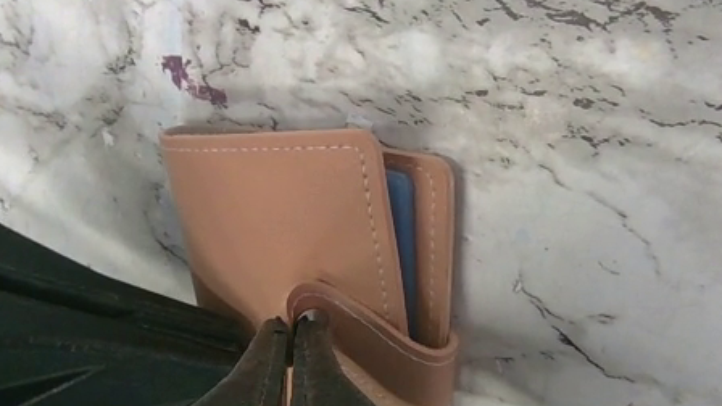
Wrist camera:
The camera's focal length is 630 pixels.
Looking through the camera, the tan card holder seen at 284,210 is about 14.5 cm away.
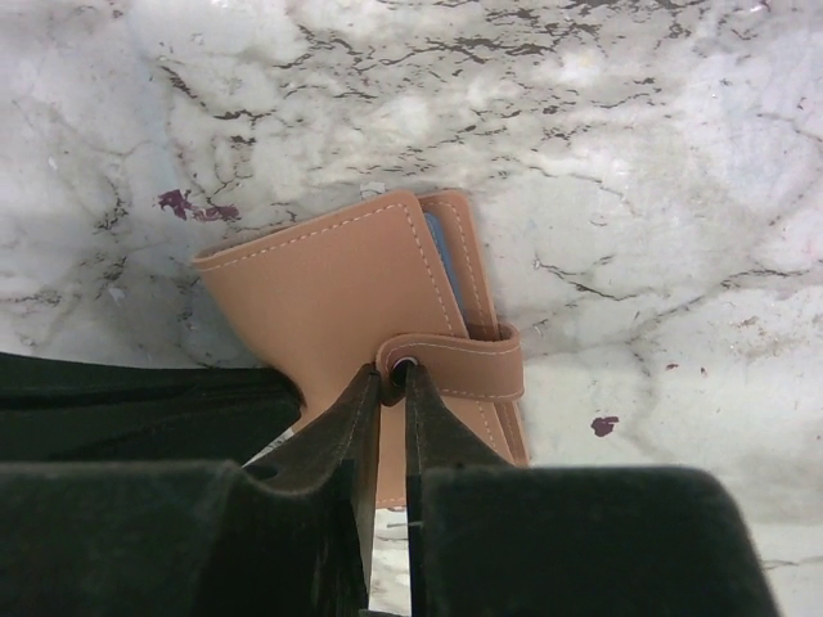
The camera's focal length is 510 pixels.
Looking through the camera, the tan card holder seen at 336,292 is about 14.0 cm away.
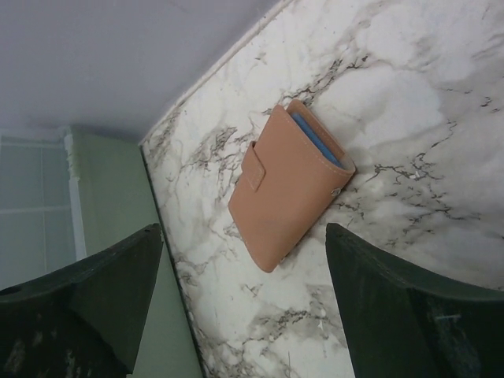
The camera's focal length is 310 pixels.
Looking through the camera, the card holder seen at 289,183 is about 20.5 cm away.
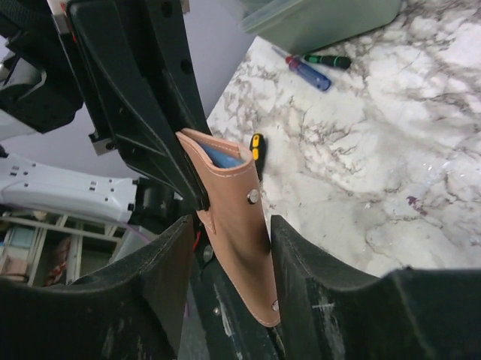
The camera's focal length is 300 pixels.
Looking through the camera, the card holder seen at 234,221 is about 13.6 cm away.
